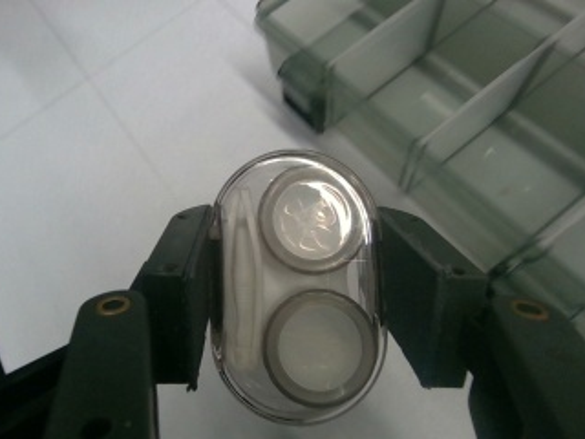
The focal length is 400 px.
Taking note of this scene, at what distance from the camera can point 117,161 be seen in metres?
0.203

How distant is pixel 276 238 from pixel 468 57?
0.155m

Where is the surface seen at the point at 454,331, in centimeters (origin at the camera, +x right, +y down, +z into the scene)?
(2.8, 2.0, 7.3)

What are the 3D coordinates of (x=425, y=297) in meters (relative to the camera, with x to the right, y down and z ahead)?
(0.024, 0.014, 0.076)

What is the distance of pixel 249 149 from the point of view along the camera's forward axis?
0.646 ft

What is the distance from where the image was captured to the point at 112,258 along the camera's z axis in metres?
0.183

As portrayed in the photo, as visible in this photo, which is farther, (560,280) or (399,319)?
(560,280)

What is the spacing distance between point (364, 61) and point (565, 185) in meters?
0.098

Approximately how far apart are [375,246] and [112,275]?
13.7 cm

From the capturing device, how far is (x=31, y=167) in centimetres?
20.7

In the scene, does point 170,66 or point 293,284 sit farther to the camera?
point 170,66

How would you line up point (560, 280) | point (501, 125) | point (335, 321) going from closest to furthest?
point (335, 321) → point (560, 280) → point (501, 125)

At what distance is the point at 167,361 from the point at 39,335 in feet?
0.460

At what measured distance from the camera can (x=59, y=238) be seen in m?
0.189

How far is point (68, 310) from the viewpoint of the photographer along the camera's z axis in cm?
17.6

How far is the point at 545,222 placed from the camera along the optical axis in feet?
0.555

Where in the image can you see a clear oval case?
[300, 286]

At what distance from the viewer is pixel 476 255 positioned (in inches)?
6.39
